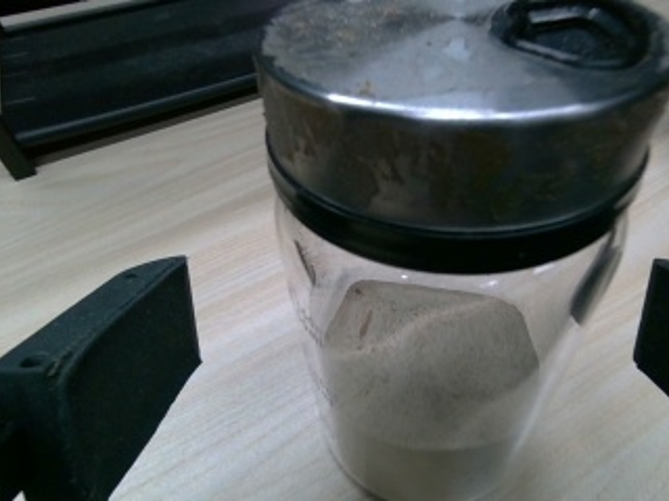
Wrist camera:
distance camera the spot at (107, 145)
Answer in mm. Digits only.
265
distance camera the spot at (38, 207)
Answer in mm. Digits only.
230
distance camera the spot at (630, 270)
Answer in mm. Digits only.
164
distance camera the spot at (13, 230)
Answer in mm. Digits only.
220
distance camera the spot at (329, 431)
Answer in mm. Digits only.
119
